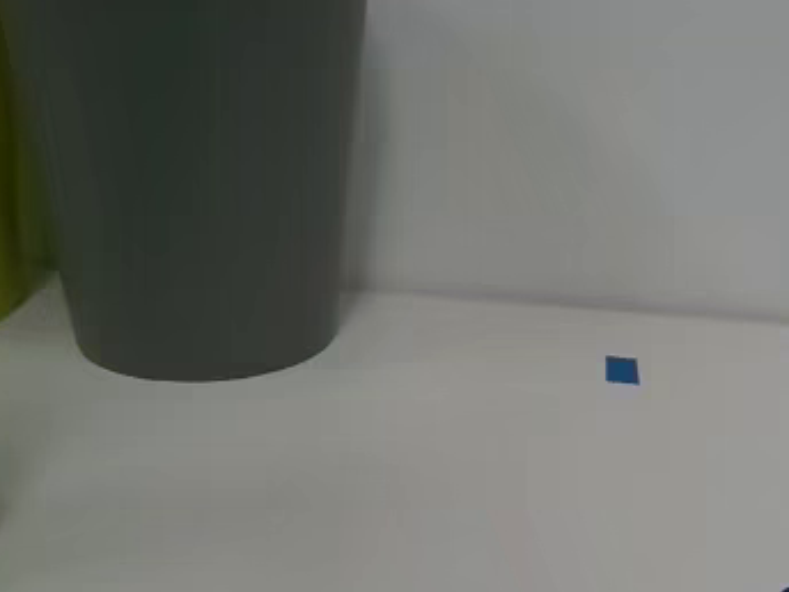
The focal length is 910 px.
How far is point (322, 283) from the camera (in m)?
0.527
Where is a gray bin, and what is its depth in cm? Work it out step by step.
Position in the image: (186, 145)
Endpoints: (27, 148), (350, 162)
Size in the image = √((350 − 27)² + (162 − 148)²) = 323 px
Real size ≈ 16.9 cm
Depth = focal length × real size / size in the image = 910 × 16.9 / 323 = 47.6 cm
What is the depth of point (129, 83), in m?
0.415
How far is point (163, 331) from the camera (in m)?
0.482
